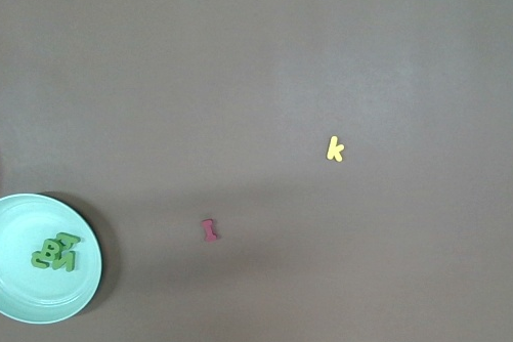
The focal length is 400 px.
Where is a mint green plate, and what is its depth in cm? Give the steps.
Location: (12, 226)
Endpoints: (35, 195), (35, 323)
Size in pixels = 323 - 195 = 128 px
Actual size ≈ 19.5 cm
Depth = focal length × actual size / size in pixels = 400 × 19.5 / 128 = 60.9 cm
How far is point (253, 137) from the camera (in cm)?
57.6
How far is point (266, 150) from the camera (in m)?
0.58
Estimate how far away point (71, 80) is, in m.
0.56
